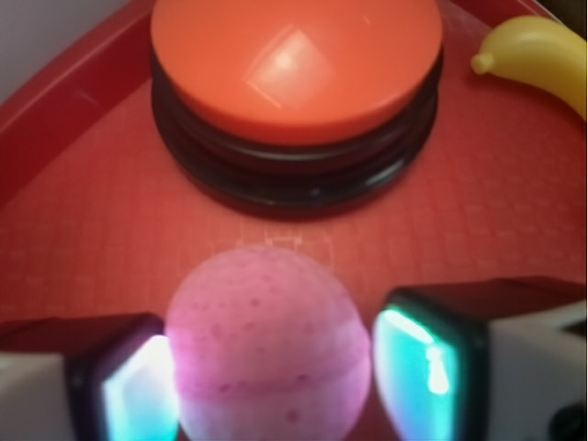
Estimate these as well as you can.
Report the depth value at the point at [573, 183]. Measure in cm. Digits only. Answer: 9.3
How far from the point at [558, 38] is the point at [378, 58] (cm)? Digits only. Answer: 8.0
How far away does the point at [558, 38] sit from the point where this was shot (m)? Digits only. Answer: 0.087
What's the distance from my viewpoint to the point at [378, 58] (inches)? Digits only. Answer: 2.5
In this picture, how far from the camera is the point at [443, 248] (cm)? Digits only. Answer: 8.6
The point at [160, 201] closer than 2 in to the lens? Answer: No.
